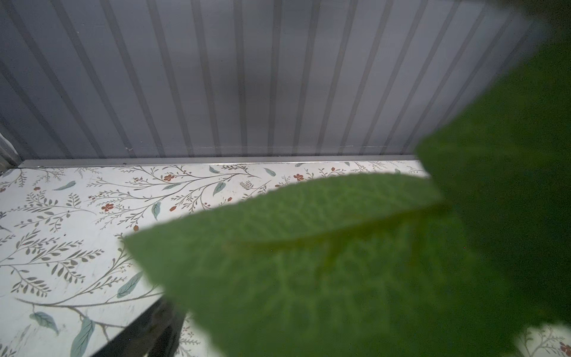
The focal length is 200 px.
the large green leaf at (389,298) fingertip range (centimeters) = 4.5
